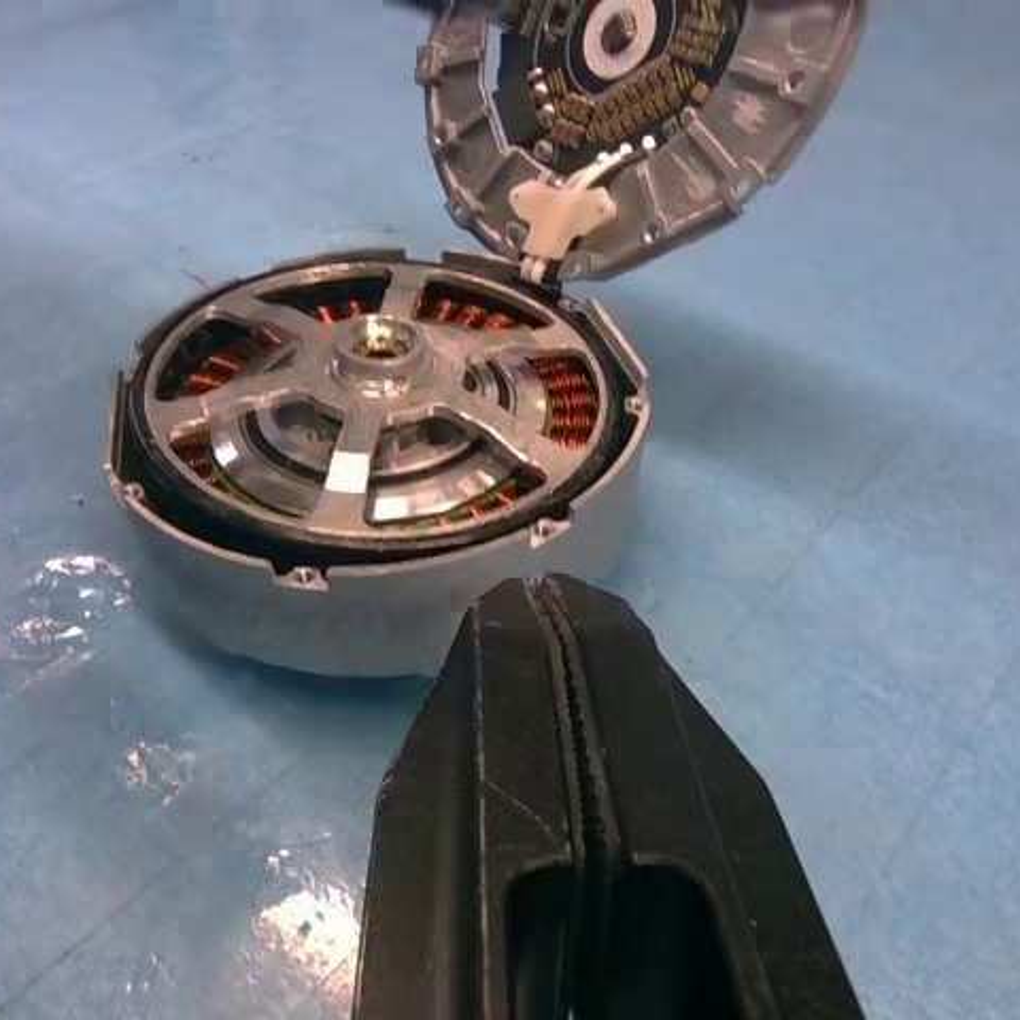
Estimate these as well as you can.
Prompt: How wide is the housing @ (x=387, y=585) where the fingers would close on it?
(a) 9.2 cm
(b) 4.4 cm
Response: a

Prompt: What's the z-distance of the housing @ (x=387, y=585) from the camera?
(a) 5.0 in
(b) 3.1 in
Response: a

